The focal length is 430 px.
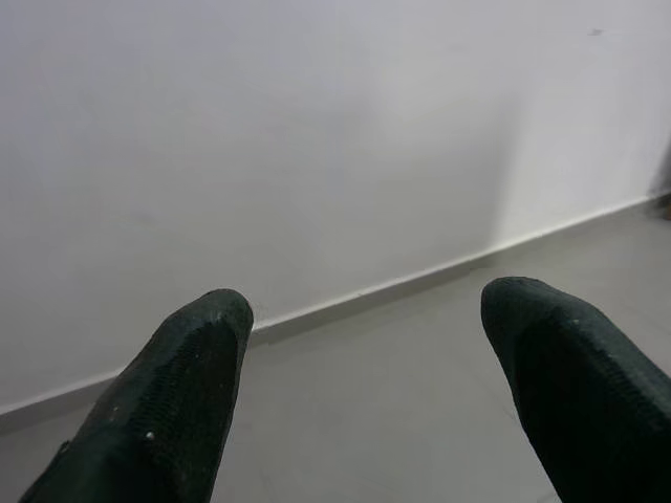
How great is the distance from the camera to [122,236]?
801mm

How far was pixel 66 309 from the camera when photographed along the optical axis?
825 mm

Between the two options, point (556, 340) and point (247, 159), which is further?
point (247, 159)

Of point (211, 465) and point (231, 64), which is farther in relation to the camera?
point (231, 64)

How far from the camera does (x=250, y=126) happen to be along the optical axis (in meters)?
0.793

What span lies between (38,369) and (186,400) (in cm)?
101.7

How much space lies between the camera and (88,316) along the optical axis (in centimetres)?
85.1

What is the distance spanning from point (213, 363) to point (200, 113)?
76.5cm

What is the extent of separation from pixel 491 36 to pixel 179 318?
0.967m

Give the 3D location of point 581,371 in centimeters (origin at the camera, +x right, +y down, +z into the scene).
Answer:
(3.8, 1.9, 6.6)

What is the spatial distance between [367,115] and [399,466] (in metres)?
0.689

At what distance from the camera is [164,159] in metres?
0.770

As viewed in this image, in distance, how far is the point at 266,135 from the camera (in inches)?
31.81

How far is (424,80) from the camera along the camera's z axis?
2.832 feet

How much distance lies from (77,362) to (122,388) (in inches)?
39.39

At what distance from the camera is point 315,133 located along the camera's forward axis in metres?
0.838

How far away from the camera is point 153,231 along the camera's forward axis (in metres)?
0.817

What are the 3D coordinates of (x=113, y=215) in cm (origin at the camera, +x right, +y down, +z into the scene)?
(-41.2, -6.3, 78.0)

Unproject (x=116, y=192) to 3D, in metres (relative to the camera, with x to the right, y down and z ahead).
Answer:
(-0.399, -0.104, 0.766)

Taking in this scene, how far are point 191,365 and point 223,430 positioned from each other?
0.019 meters

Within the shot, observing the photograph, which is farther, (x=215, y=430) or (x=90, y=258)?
(x=90, y=258)
